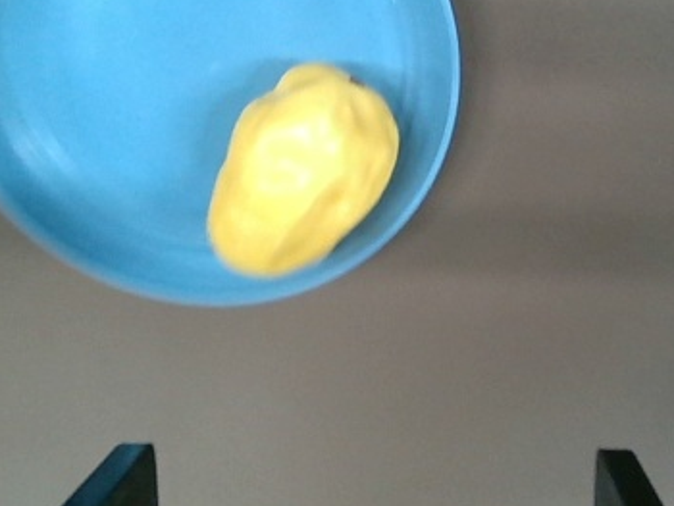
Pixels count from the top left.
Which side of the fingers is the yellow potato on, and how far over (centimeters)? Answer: left 3.5
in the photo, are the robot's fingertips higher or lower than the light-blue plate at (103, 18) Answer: lower
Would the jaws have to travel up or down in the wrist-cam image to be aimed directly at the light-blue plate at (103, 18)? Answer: up
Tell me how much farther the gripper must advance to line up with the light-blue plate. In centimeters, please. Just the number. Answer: 14.5
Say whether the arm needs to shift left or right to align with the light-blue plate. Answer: left
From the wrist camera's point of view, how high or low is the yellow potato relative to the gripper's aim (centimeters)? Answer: up 5.6
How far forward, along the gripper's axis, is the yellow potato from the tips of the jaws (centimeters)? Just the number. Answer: 11.7
